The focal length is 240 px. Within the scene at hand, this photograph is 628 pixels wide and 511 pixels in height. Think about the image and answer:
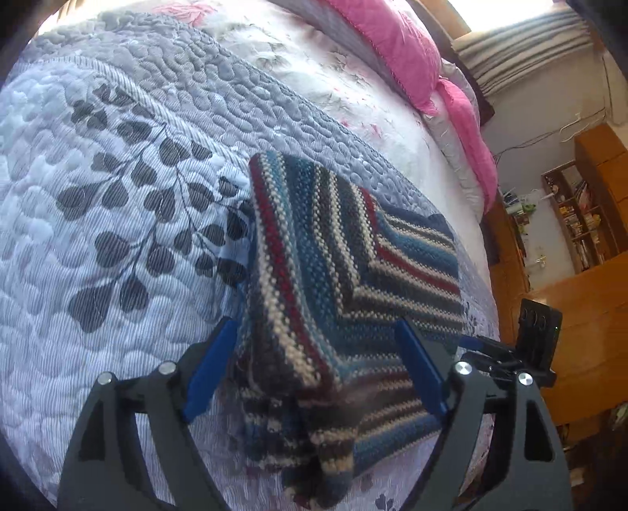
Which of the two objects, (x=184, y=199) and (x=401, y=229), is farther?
(x=401, y=229)

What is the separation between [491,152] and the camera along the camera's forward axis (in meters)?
1.638

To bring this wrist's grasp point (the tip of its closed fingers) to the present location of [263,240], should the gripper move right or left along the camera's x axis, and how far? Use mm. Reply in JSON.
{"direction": "left", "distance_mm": 30}

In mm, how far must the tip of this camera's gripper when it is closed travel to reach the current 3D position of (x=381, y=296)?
72

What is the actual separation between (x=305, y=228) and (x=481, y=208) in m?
1.205

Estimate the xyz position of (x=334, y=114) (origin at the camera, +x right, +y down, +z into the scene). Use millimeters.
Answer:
(29, -220, 321)

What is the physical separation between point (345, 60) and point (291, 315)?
0.642 m

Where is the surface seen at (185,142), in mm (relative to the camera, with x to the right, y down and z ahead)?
(-105, -95, 160)

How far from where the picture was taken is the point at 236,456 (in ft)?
0.400

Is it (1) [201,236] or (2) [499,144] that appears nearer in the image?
(1) [201,236]

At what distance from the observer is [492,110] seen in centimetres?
121.4

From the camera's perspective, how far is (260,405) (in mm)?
144

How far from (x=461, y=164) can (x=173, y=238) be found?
1040 millimetres

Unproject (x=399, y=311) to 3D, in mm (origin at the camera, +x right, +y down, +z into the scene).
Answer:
(70, 43, 188)

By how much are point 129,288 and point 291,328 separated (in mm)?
95

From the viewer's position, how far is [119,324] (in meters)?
0.098

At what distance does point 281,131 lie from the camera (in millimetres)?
254

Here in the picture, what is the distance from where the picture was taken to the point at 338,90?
342mm

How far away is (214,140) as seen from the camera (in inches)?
7.32

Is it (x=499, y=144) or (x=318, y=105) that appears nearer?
(x=318, y=105)

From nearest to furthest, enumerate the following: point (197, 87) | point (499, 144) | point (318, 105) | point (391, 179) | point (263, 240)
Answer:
1. point (263, 240)
2. point (197, 87)
3. point (318, 105)
4. point (391, 179)
5. point (499, 144)

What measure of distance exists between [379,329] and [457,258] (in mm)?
435

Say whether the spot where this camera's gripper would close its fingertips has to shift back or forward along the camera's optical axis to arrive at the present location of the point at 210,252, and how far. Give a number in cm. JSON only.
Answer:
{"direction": "forward", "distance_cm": 2.7}

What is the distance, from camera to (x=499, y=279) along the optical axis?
1.593m

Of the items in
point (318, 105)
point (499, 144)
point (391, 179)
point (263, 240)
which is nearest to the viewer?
point (263, 240)

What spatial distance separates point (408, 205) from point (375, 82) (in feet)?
1.287

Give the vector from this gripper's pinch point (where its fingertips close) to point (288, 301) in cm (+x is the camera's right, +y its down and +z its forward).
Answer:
(-1.4, -1.2, -0.4)
